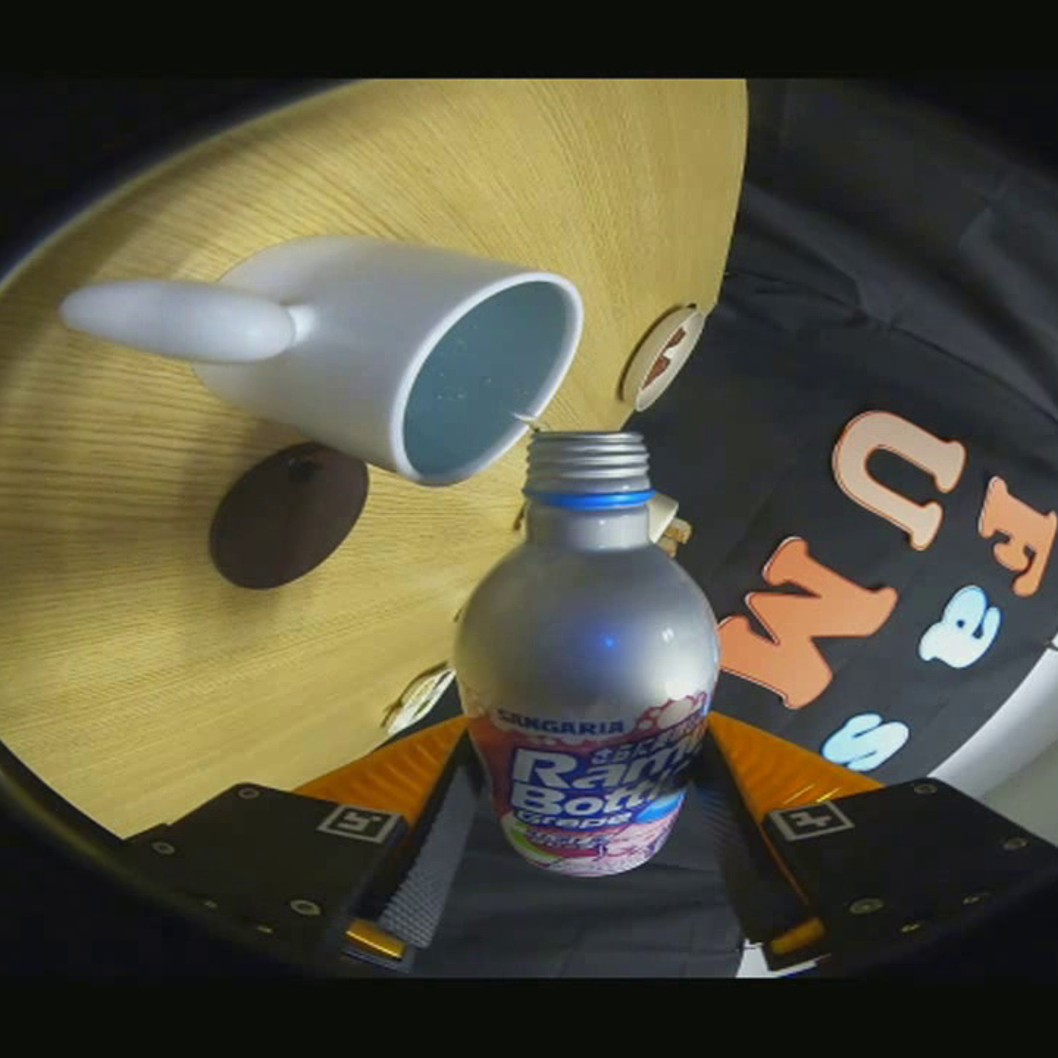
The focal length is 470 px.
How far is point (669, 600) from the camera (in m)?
0.100
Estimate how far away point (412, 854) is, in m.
0.066
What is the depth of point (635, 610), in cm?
9.6
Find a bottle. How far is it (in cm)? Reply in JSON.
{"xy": [587, 647], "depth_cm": 9.2}
